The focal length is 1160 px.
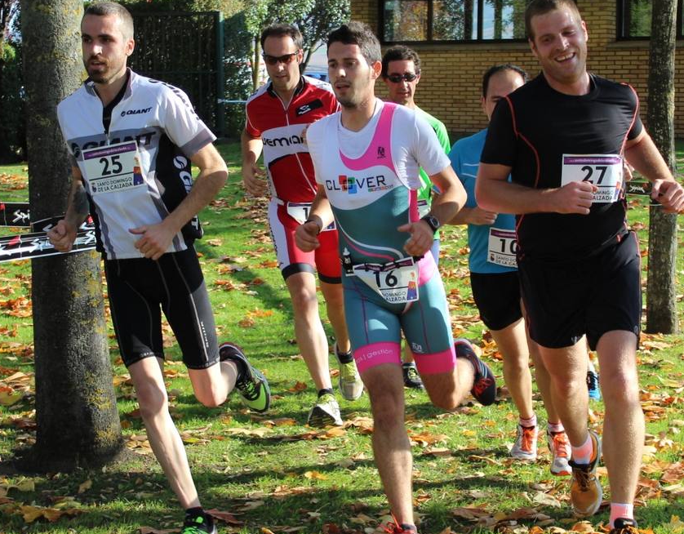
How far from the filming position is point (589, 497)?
5.15 metres

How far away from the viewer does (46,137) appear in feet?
19.6

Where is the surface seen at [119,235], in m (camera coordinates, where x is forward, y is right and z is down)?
(5.20, -0.99, -0.14)

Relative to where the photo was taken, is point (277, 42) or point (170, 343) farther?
point (170, 343)

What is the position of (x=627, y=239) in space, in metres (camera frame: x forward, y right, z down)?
(5.00, 1.24, -0.12)

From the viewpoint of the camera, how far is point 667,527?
16.5ft

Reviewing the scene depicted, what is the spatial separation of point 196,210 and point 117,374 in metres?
3.59

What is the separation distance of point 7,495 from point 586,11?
20910 mm

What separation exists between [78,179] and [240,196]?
11594mm

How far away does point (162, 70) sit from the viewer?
2790 centimetres

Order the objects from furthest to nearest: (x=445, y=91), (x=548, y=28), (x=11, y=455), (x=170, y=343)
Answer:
(x=445, y=91) → (x=170, y=343) → (x=11, y=455) → (x=548, y=28)

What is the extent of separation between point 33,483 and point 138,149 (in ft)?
6.20

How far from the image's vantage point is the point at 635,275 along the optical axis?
4914mm

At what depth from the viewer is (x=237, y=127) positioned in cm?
2782

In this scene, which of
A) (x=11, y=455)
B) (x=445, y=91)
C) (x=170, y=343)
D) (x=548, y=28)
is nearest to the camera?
(x=548, y=28)

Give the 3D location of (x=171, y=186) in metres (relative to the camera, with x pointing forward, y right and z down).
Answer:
(5.24, -0.77, -0.36)

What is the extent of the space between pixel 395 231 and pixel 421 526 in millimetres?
1338

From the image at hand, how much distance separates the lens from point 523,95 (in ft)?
16.2

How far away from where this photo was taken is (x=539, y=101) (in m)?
4.90

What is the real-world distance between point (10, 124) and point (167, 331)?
1773 centimetres

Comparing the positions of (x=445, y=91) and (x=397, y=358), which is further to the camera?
(x=445, y=91)

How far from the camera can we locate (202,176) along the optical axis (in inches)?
203

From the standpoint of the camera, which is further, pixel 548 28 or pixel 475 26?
pixel 475 26
